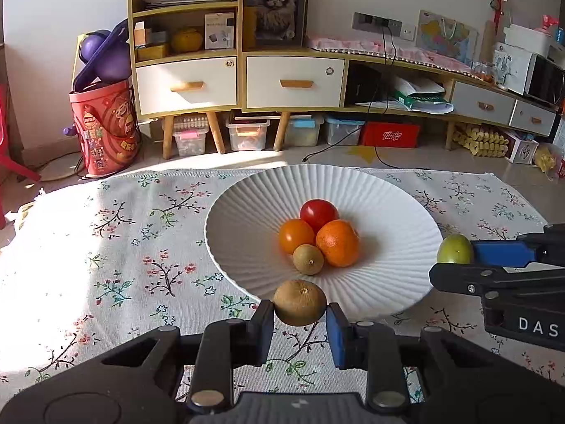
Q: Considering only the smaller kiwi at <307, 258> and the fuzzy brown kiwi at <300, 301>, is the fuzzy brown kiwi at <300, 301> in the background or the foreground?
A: the foreground
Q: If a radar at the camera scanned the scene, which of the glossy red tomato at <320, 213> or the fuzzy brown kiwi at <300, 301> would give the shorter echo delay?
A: the fuzzy brown kiwi
